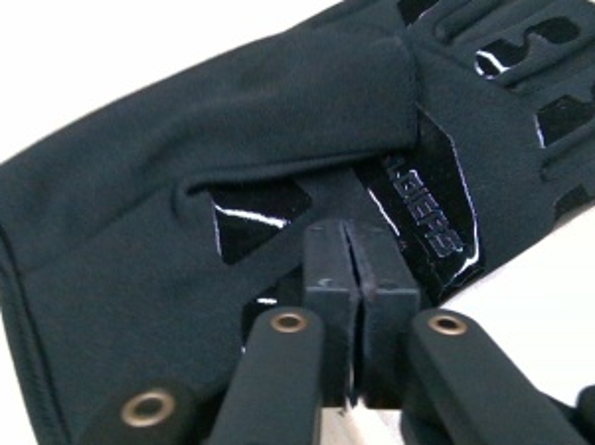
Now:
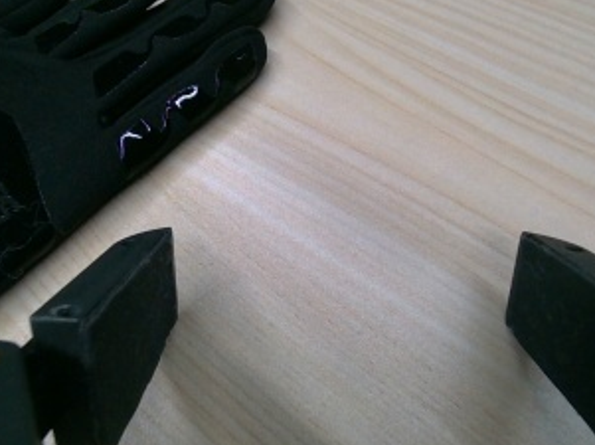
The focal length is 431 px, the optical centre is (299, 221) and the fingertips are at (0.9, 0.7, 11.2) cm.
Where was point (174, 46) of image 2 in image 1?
out of view
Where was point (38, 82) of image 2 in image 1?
[482, 107]
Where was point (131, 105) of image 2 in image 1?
[569, 161]
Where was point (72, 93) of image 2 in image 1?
[515, 131]
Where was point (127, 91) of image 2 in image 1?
[569, 145]
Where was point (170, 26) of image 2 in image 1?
out of view
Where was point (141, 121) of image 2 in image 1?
[579, 186]
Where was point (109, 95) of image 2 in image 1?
[553, 147]
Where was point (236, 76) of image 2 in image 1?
out of view
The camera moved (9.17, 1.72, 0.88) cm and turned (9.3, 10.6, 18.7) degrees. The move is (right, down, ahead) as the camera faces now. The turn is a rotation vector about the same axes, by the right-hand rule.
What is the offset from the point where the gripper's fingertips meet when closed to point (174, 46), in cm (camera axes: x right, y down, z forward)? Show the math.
Same point in image 1: out of view, so can't triangulate
Estimated depth ≈ 12.8 cm
Right of the camera = (x - centre x) · depth / focal length = (174 - 299) · 12.8 / 431 = -3.7 cm
Down from the camera = (y - centre y) · depth / focal length = (46 - 221) · 12.8 / 431 = -5.2 cm
Offset = (right, down, depth) - fingertips = (-3.7, -5.2, 12.8) - (0.9, 0.7, 11.2) = (-4.6, -5.9, 1.6) cm
Between the fingers? no
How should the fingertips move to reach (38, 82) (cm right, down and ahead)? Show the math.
Same point in image 1: (482, 107)
Lens distortion: small
Corrected for the turn = (482, 107) rotated by (-9.3, -10.6, -18.7) degrees = (360, 147)
Shift in x = 360 - 38 = 322 px
Pixels from centre = 360 - 299 = 61 px
Depth = (focal length · move right - pixels from centre · move ahead) / shift = (431 · 9.17 - 61 · 0.88) / 322 = (3952.27 - 53.68) / 322 = 3898.59 / 322 = 12.1 cm
Right of the camera = (x - centre x) · depth / focal length = (38 - 299) · 12.1 / 431 = -7.3 cm
Down from the camera = (y - centre y) · depth / focal length = (82 - 221) · 12.1 / 431 = -3.9 cm
Offset = (right, down, depth) - fingertips = (-7.3, -3.9, 12.1) - (0.9, 0.7, 11.2) = (-8.2, -4.6, 0.9) cm
Between the fingers? no
